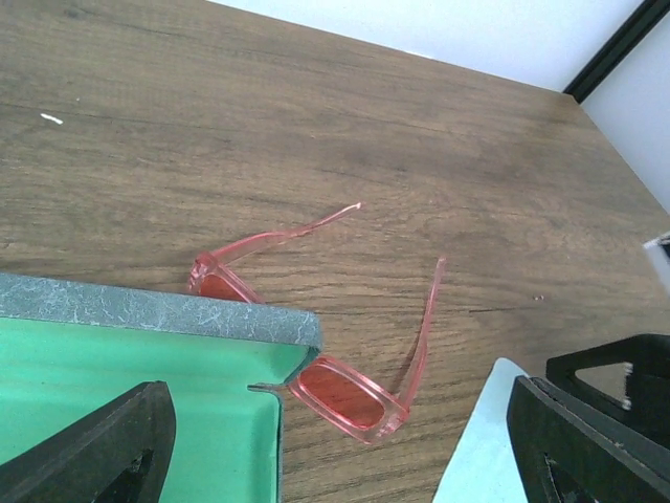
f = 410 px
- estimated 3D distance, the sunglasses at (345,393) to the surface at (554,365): 151 mm.
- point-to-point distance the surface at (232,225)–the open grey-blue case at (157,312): 148 mm.
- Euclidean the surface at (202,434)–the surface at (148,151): 209 mm.
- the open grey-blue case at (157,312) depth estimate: 153 mm.
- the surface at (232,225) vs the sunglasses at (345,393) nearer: The sunglasses at (345,393).
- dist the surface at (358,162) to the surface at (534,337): 218 mm.
